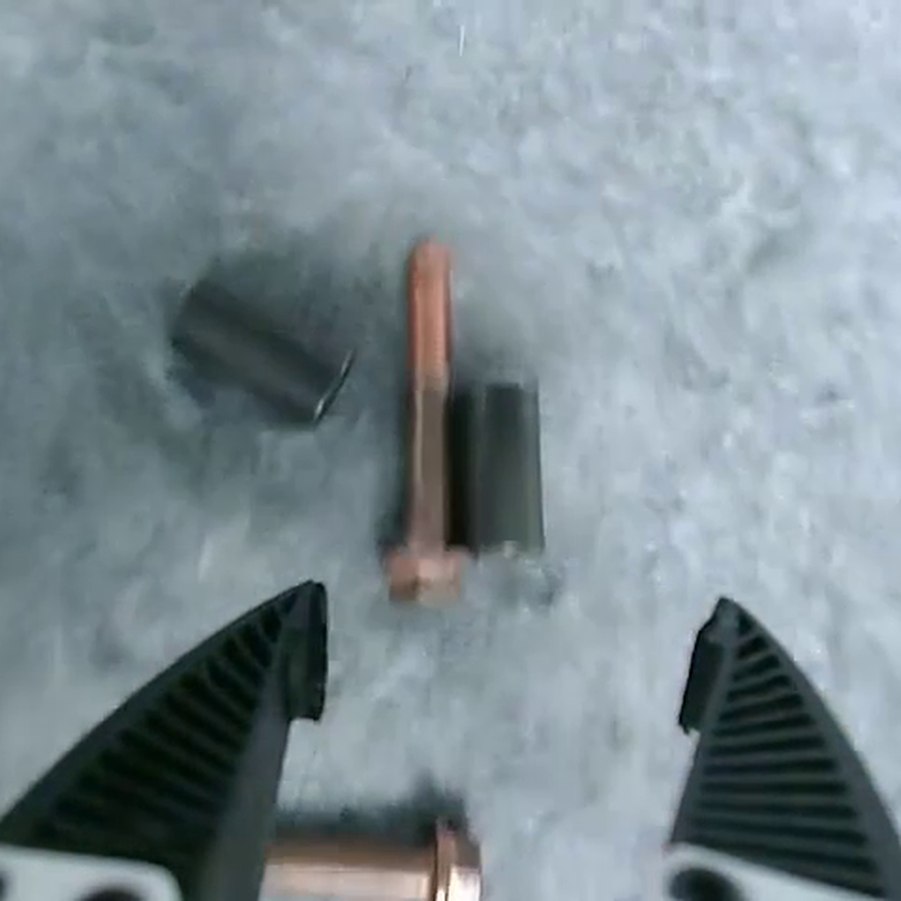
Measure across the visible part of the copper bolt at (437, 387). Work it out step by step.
Actual size ≈ 7.8 cm
Endpoints: (421, 601), (448, 248)
Apparent size = √((448 - 421)² + (601 - 248)²) = 354 px
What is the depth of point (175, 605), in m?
0.17
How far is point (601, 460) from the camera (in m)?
0.19
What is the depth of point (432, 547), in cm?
17.0
